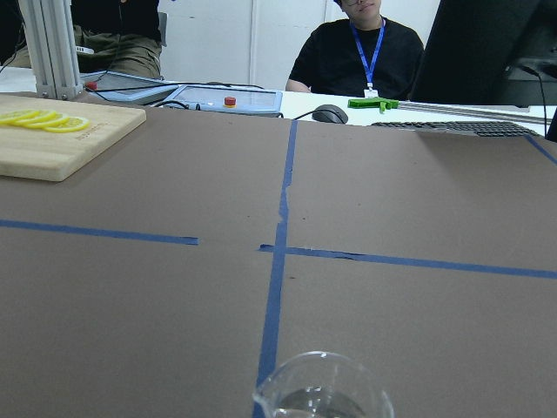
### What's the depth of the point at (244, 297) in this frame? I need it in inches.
11.6 in

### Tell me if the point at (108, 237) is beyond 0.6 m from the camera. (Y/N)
N

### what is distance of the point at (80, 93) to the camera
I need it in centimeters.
68.0 cm

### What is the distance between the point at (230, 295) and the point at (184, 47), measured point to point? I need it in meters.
2.452 m

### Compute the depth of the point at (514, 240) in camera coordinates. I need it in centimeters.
39.5 cm

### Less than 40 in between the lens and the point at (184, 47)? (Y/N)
N

